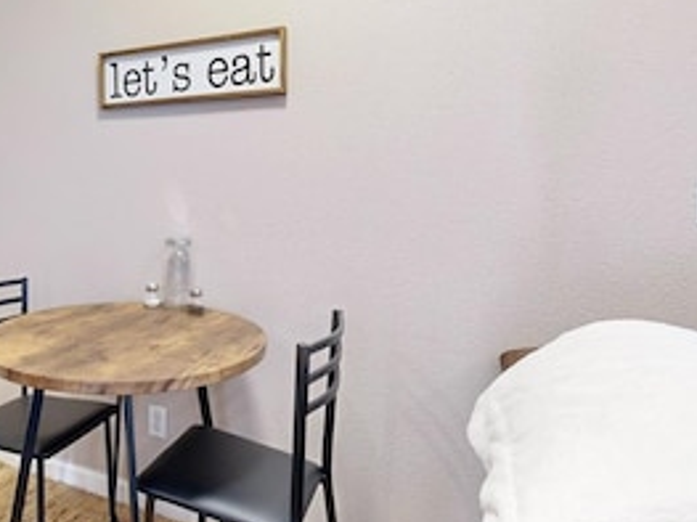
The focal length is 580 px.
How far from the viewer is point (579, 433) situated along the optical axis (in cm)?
97

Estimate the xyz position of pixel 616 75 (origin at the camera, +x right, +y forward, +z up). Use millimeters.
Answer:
(588, 1629, 460)

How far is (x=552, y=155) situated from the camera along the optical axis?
168 centimetres

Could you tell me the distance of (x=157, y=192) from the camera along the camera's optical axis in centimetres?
190

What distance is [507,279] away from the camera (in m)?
1.74

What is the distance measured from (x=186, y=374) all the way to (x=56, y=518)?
1.10 metres

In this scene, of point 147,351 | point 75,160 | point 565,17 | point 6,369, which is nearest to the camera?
point 6,369

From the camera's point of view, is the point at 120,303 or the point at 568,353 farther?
the point at 120,303

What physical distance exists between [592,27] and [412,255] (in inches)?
27.8

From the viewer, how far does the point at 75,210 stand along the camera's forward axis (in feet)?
6.48

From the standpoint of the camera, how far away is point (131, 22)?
1835mm

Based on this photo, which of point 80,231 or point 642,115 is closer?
point 642,115

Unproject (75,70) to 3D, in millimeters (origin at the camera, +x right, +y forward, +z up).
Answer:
(-1002, 1901, 704)

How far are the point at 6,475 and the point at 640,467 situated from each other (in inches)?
83.3

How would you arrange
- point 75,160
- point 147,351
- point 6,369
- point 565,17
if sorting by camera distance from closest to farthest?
1. point 6,369
2. point 147,351
3. point 565,17
4. point 75,160

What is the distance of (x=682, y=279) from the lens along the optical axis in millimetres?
1664

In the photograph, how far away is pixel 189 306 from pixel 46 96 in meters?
0.99

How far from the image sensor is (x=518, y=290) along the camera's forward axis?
1739 mm

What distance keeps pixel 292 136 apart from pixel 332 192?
209mm

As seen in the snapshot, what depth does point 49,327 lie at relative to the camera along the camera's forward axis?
4.82 feet

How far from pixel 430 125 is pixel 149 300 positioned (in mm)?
1001

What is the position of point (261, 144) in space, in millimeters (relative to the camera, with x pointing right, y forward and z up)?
(-289, 1815, 369)
